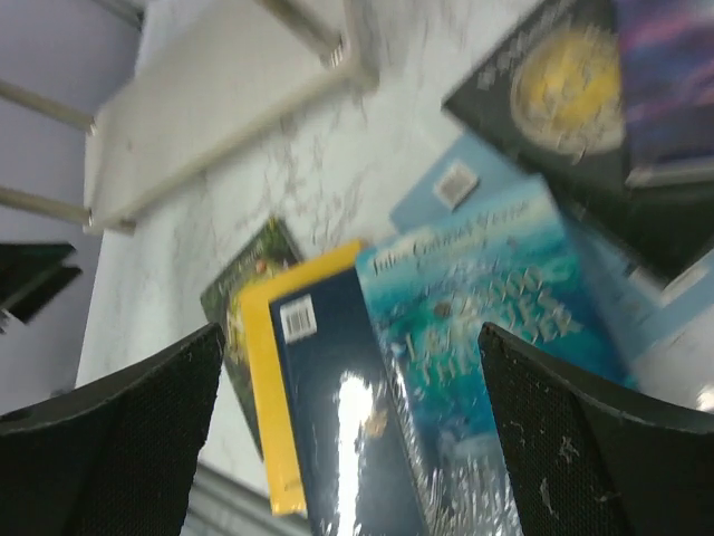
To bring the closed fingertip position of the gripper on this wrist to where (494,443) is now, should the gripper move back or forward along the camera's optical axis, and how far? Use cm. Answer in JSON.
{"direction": "forward", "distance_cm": 12.7}

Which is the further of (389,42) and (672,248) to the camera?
(389,42)

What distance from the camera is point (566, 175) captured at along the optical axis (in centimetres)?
30.7

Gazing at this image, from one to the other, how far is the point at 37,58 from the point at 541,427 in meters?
0.934

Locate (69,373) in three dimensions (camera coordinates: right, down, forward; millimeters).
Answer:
(-519, 190, 786)

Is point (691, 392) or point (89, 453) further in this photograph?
point (691, 392)

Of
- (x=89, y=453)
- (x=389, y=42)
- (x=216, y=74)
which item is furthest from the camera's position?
(x=216, y=74)

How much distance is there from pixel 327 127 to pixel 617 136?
0.267m

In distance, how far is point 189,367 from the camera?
117 millimetres

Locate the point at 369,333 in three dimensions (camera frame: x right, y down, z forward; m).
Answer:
(0.012, 0.051, 0.347)

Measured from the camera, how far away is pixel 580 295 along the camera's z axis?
10.19 inches

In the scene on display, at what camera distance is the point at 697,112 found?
24.6cm

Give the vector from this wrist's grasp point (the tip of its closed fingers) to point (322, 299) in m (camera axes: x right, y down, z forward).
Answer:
(-0.026, 0.006, 0.232)

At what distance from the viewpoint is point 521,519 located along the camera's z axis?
0.111m

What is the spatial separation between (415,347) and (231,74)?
1.111 feet

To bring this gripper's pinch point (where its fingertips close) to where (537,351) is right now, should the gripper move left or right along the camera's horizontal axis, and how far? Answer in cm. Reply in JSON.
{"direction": "right", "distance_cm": 5.0}

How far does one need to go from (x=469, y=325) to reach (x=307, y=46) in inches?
10.96

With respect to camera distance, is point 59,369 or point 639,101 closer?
point 639,101

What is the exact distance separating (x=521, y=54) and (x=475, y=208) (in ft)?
0.455

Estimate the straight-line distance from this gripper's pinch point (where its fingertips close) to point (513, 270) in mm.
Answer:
171

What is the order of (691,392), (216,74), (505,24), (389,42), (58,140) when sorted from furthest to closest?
(58,140) > (216,74) > (389,42) > (505,24) > (691,392)

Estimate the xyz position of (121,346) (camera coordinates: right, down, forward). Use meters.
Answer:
(-0.352, 0.117, 0.652)

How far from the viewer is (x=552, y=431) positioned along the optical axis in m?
0.093

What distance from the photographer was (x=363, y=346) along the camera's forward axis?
1.142ft

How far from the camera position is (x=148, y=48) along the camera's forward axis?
695 mm

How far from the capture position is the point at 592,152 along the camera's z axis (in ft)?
0.984

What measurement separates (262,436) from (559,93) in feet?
1.242
